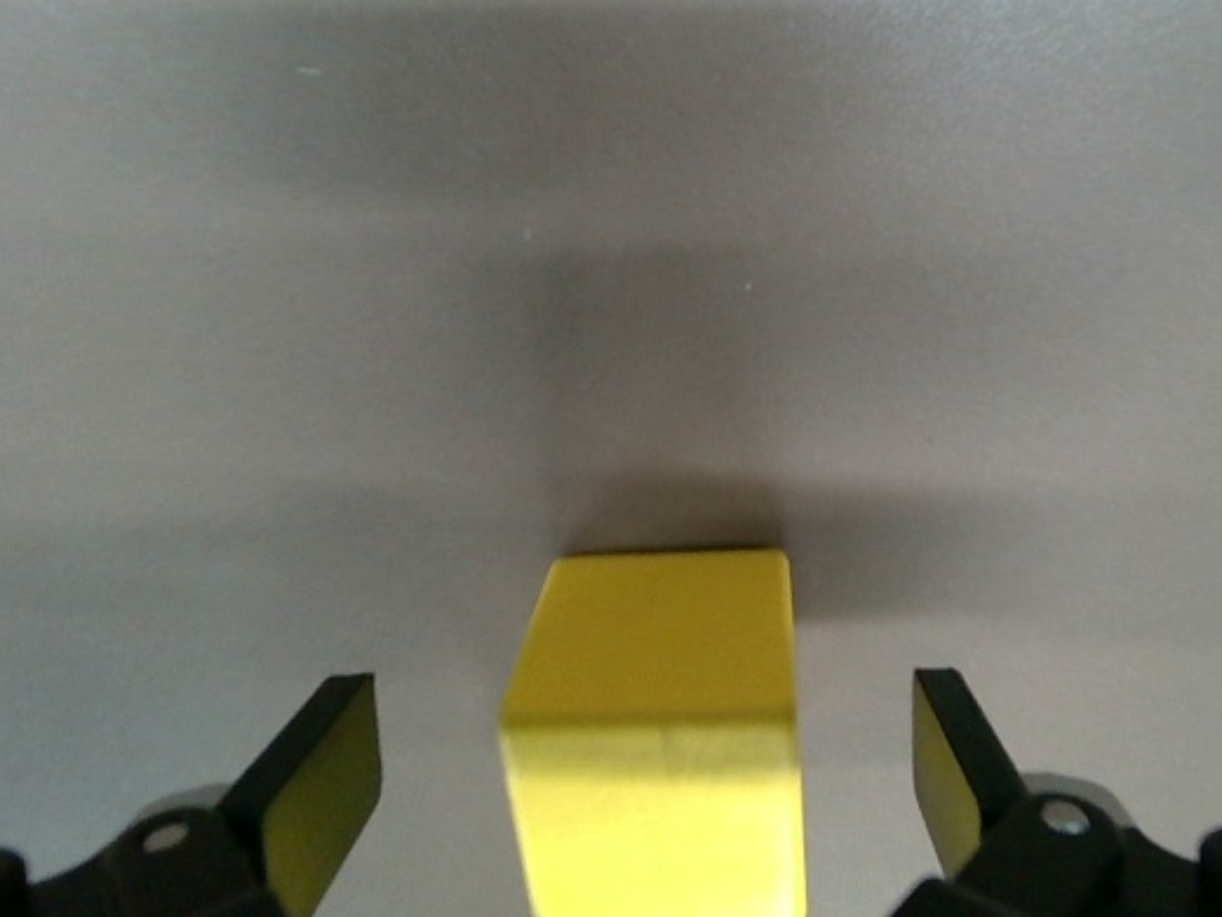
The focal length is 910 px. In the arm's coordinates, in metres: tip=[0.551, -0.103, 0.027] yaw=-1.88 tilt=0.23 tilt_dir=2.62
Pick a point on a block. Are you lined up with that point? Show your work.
Block: at (656, 753)
Going straight down, the gripper lands at: (646, 687)
Gap right in the picture ≈ 0.004 m
Gap up in the picture ≈ 0.005 m (measured parallel to the ground, though from here the point appears below the landing spot)
Picture right, in the arm's axes = (cos(yaw), sin(yaw)) = (cos(-1.88), sin(-1.88)) = (-0.304, -0.953)
Picture up, in the arm's axes = (-sin(yaw), cos(yaw)) = (0.953, -0.304)
Move = gap right * picture right + gap up * picture up = 0.004 * (-0.304, -0.953) + 0.005 * (0.953, -0.304) = (0.004, -0.005) m
Goal = tip + move = (0.551, -0.103) + (0.004, -0.005) = (0.555, -0.108) m
Distance to move = sqrt(0.004^2 + (-0.005)^2) = 0.006 m
Lined up (within 0.02 m)? 0.006 < 0.02, so yes
